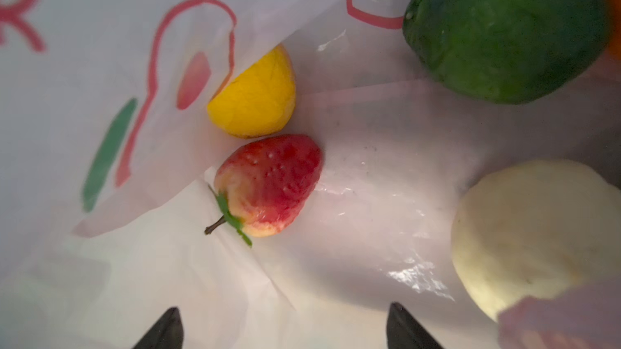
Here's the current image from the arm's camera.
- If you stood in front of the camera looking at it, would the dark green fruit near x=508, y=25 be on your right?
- No.
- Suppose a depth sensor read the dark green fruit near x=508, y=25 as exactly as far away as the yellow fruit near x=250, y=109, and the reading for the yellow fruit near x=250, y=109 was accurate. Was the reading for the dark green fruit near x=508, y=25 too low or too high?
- Too high.
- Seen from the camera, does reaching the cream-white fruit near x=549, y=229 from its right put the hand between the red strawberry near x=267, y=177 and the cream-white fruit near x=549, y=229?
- No.
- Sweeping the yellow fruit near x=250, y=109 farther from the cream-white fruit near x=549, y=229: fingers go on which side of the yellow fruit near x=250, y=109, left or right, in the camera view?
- Right.
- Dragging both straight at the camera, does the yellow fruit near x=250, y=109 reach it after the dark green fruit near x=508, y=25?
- Yes.
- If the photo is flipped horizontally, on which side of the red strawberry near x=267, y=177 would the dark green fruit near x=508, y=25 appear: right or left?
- Left.
